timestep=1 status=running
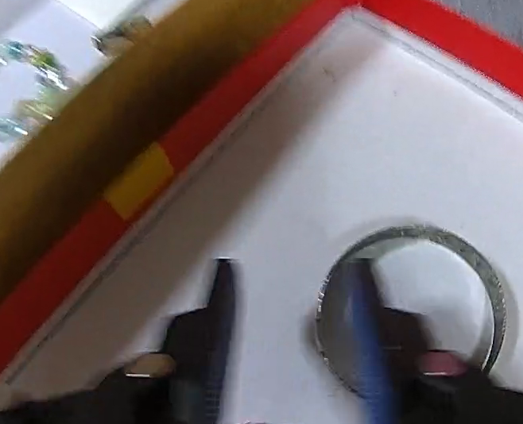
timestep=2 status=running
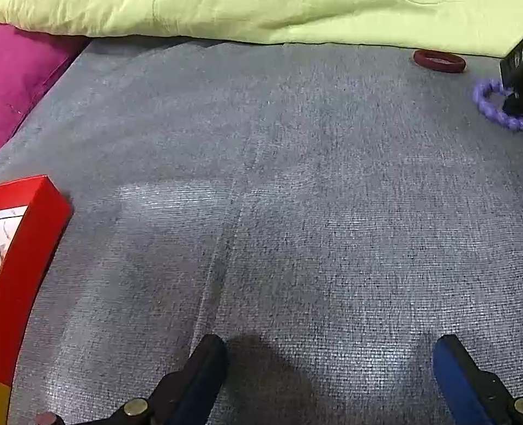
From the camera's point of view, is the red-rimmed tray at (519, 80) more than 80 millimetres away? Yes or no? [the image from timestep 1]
Yes
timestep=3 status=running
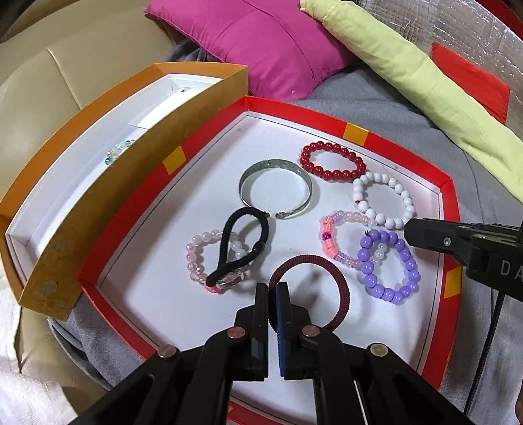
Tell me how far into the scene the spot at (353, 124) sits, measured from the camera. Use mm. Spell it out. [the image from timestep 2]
Two hundred two millimetres
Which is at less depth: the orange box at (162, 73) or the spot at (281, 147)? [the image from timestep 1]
The orange box at (162, 73)
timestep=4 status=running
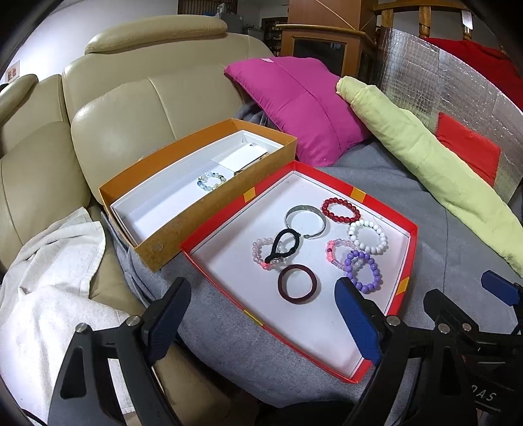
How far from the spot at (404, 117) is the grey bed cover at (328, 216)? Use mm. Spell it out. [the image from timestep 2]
One hundred millimetres
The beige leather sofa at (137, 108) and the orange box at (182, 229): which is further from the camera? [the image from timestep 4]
The beige leather sofa
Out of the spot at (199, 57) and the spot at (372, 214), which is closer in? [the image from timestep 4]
The spot at (372, 214)
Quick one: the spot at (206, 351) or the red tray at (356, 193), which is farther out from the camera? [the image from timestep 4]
The red tray at (356, 193)
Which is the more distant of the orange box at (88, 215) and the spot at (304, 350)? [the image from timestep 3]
The orange box at (88, 215)
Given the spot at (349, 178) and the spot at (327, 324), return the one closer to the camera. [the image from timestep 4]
The spot at (327, 324)
